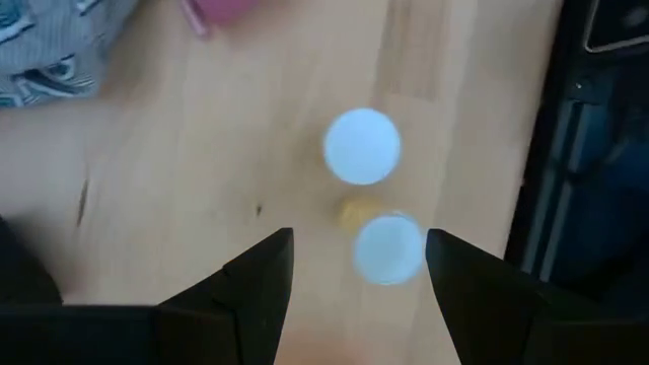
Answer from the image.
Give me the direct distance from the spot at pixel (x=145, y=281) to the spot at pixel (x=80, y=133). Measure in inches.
3.2 inches
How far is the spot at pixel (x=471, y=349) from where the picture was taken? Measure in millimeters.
80 millimeters
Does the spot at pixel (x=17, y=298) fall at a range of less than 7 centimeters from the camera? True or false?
False
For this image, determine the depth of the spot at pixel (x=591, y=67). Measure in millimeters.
168 millimeters
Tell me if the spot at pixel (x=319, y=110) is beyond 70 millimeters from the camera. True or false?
True
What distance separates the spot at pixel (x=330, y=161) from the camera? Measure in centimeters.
11.0 centimeters
